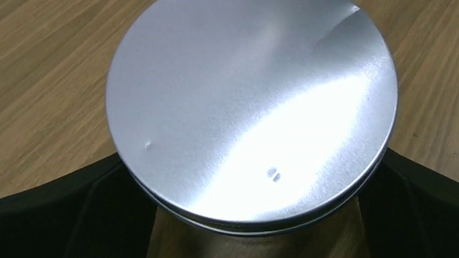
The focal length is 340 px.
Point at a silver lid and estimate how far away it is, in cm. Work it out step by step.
Pixel: (252, 95)
Opposite edges: (107, 101), (396, 101)
Apparent size = 396 − 107 = 289 px
True size ≈ 8.0 cm
Distance = focal length × true size / apparent size = 340 × 8.0 / 289 = 9.4 cm
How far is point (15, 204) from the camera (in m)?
0.071
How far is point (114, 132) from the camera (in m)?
0.088
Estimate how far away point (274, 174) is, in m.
0.084
